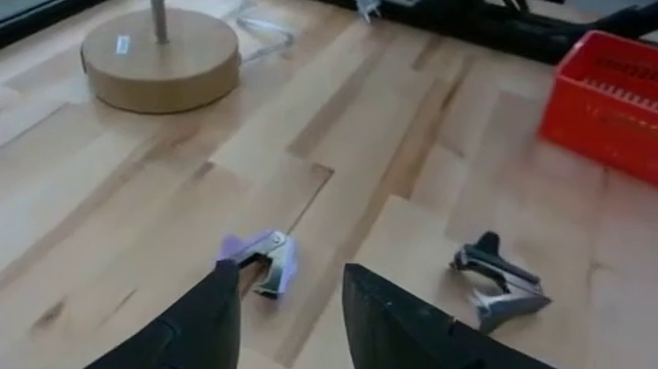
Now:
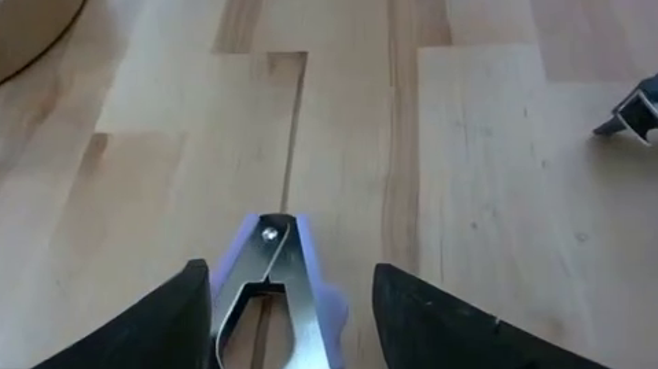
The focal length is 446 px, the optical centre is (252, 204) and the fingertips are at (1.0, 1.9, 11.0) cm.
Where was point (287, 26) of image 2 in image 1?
[331, 154]
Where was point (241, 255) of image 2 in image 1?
[259, 241]
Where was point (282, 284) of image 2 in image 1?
[272, 259]
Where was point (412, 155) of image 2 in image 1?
[360, 240]
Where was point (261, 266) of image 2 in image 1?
[266, 249]
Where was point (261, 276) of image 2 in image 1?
[264, 252]
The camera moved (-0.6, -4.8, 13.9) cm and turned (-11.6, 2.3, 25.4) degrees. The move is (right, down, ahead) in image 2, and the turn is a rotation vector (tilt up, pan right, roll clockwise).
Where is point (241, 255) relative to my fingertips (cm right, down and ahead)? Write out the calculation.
In image 1: (259, 241)
Lens distortion: small
Corrected for the turn = (259, 241) rotated by (11.6, -2.3, -25.4) degrees = (237, 151)
Parallax in y = 151 − 255 = -104 px
Pixels from centre = 151 − 204 = -53 px
Depth = (focal length × move down − pixels from centre × move ahead) / parallax = (446 × (-4.8) − (-53) × 13.9) / (-104) = (-2140.8 − (-736.7)) / (-104) = -1404.1 / (-104) = 13.5 cm
Right of the camera = (x − centre x) × depth / focal length = (241 − 252) × 13.5 / 446 = -0.3 cm
Down from the camera = (y − centre y) × depth / focal length = (255 − 204) × 13.5 / 446 = 1.5 cm
Offset = (right, down, depth) − fingertips = (-0.3, 1.5, 13.5) − (1.0, 1.9, 11.0) = (-1.3, -0.4, 2.5) cm
Between the fingers? no
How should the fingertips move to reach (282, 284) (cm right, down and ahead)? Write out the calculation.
In image 1: (272, 259)
Lens distortion: small
Corrected for the turn = (272, 259) rotated by (11.6, -2.3, -25.4) degrees = (256, 161)
Parallax in y = 161 − 284 = -123 px
Pixels from centre = 161 − 204 = -43 px
Depth = (focal length × move down − pixels from centre × move ahead) / parallax = (446 × (-4.8) − (-43) × 13.9) / (-123) = (-2140.8 − (-597.7)) / (-123) = -1543.1 / (-123) = 12.5 cm
Right of the camera = (x − centre x) × depth / focal length = (282 − 252) × 12.5 / 446 = 0.8 cm
Down from the camera = (y − centre y) × depth / focal length = (284 − 204) × 12.5 / 446 = 2.2 cm
Offset = (right, down, depth) − fingertips = (0.8, 2.2, 12.5) − (1.0, 1.9, 11.0) = (-0.2, 0.3, 1.5) cm
Between the fingers? maybe
